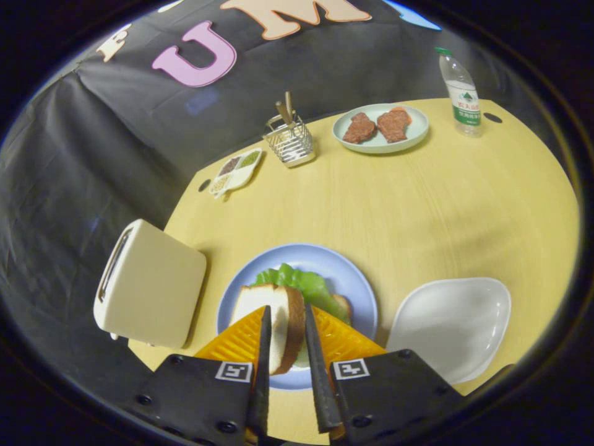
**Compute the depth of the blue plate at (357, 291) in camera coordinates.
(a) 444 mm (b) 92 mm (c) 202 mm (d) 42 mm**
c

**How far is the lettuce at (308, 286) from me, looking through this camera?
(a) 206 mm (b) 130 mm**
a

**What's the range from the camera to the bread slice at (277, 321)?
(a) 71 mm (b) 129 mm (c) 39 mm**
b

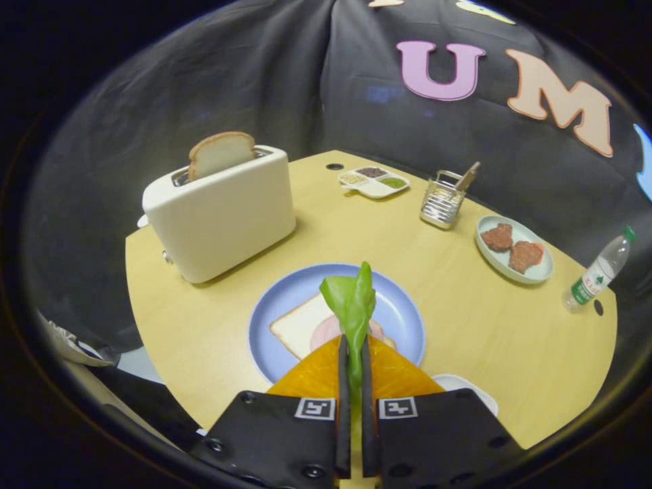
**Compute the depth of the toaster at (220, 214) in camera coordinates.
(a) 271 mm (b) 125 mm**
a

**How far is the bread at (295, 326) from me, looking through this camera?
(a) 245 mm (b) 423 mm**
a

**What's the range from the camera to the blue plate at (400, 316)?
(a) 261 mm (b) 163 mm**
a

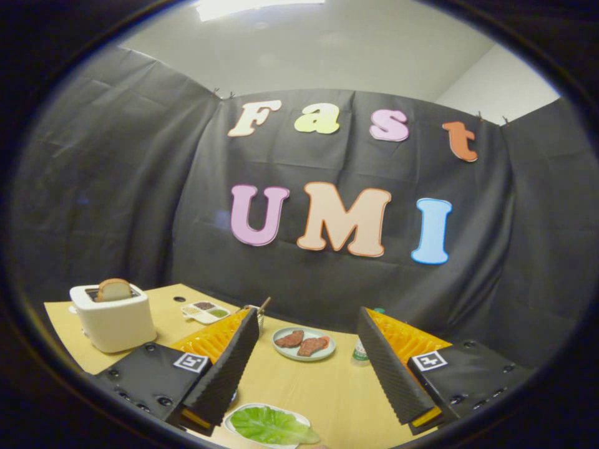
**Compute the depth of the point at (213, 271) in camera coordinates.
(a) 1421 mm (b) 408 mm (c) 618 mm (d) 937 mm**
d

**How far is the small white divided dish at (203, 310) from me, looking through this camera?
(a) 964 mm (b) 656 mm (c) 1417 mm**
b

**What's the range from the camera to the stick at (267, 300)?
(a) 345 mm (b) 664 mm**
b

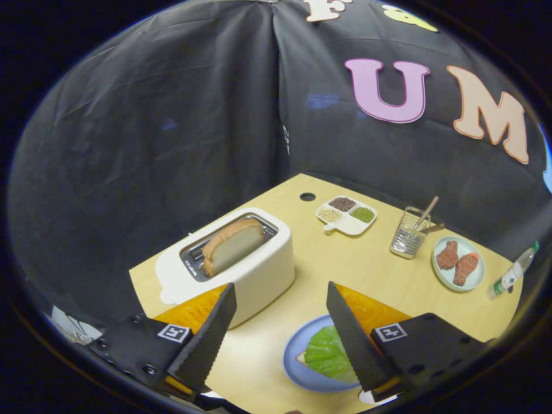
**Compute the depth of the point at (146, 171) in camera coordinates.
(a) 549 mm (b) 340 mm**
a

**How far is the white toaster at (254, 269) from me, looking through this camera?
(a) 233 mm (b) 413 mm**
a

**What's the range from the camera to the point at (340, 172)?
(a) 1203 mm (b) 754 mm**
b

